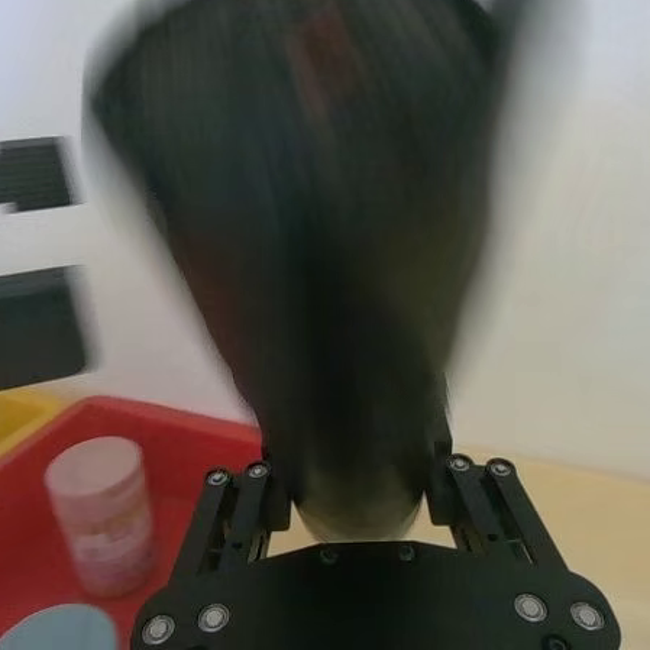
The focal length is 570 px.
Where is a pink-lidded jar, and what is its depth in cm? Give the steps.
Position in the image: (96, 484)
Endpoints: (89, 440), (114, 595)
Size in pixels = √((114 - 89)² + (595 - 440)²) = 157 px
Physical size ≈ 8.9 cm
Depth = focal length × physical size / size in pixels = 570 × 8.9 / 157 = 32.3 cm
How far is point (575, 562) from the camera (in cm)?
32.2
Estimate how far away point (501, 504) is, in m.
0.139
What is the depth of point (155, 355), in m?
0.388
